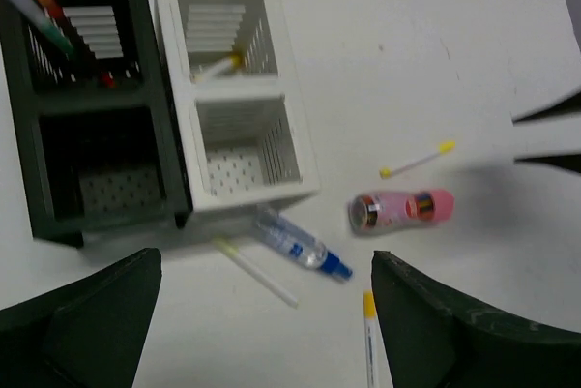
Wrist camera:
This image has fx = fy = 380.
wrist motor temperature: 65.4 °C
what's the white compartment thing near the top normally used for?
It's used for holding and sorting small items.
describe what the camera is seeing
A black and a white organizer sit on a light surface with a pink bottle, a clear bottle with a blue cap and some thin sticks or pens with yellow ends, with dark gripper fingers at the bottom.
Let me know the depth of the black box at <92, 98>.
approximately 27.6 cm
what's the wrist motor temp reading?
The wrist motor is at 65.4 °C.
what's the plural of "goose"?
The plural of "goose" is "geese".
